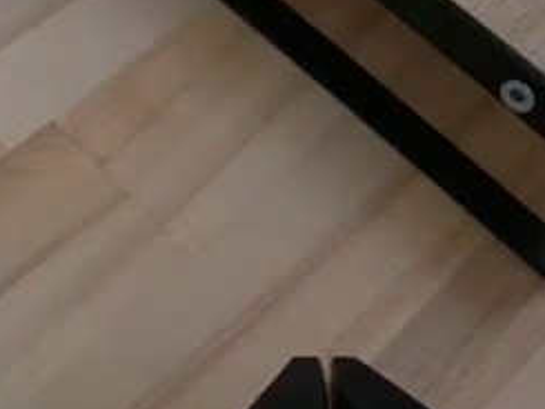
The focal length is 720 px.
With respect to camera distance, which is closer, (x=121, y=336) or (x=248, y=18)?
(x=121, y=336)

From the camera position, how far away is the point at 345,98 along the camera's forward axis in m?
0.186

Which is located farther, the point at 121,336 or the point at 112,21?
the point at 112,21

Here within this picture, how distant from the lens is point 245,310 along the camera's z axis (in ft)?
0.522

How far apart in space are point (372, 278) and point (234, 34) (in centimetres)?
7.3

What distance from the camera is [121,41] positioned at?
0.184 m

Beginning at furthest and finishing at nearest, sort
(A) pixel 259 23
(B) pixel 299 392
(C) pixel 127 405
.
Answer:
(A) pixel 259 23 > (C) pixel 127 405 > (B) pixel 299 392

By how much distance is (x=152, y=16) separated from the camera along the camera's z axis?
0.617ft

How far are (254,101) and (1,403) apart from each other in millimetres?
92

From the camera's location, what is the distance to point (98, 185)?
0.167 meters

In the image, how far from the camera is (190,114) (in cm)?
17.8

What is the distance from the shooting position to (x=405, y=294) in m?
0.166

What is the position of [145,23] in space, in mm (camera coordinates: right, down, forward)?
(-32, -45, 187)

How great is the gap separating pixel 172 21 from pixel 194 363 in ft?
0.291

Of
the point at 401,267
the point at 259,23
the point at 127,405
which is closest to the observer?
the point at 127,405

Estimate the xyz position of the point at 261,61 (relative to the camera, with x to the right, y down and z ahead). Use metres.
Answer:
(-0.003, -0.036, 0.187)

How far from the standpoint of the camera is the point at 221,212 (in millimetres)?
168

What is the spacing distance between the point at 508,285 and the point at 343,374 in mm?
87

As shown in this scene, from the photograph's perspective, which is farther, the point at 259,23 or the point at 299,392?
the point at 259,23

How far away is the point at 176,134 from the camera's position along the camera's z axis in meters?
0.175

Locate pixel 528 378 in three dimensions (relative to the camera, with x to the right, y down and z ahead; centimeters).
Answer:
(5.8, 4.0, 16.1)

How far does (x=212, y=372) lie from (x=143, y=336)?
17 mm

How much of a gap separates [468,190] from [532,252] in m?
0.022
